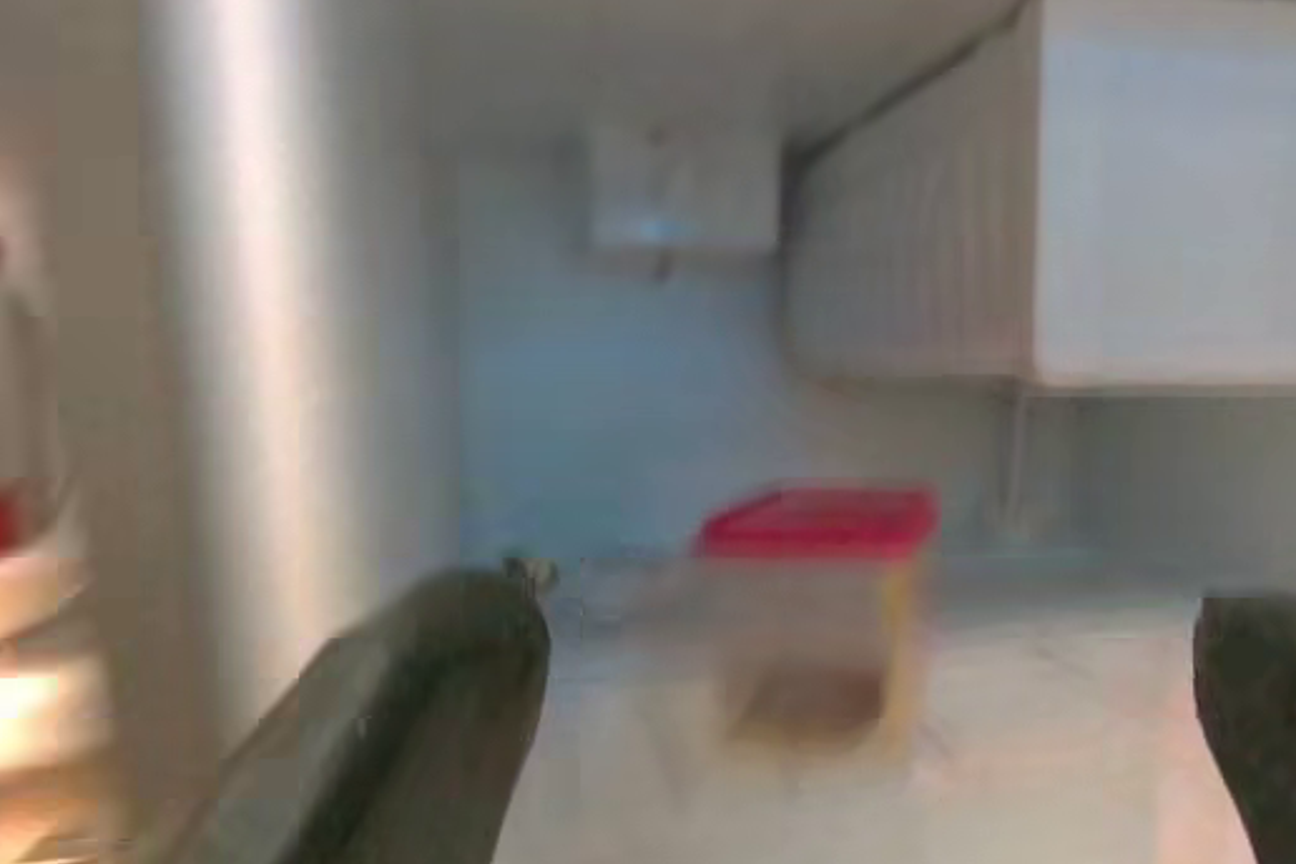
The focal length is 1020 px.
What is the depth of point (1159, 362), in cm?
27.6
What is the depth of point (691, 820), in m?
0.271
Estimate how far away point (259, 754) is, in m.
0.064
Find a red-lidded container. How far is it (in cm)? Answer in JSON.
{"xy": [812, 566], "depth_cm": 27.5}
